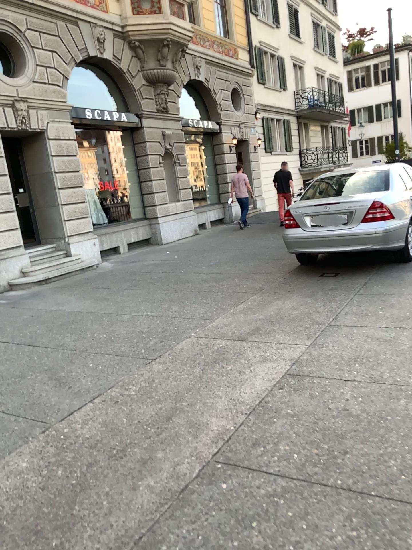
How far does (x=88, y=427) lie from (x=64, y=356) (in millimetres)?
1519

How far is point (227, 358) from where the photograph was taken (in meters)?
3.90

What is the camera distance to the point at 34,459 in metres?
2.73

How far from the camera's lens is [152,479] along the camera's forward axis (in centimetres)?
238

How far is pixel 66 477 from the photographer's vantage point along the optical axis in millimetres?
2523

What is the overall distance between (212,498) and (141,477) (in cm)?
45

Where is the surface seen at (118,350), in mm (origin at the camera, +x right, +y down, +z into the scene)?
(-859, 743, 4414)

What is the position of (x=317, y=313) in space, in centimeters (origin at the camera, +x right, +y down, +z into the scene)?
(115, 42, 472)

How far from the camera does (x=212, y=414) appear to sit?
2963 millimetres

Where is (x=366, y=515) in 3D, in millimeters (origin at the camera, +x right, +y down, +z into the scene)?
(676, 1021, 1925)

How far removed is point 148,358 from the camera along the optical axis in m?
4.11

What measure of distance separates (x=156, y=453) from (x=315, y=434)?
908 mm

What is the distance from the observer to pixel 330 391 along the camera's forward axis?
3.02 meters

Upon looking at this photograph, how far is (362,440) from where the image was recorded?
96.0 inches

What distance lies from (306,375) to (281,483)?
1198mm

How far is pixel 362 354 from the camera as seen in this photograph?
353cm
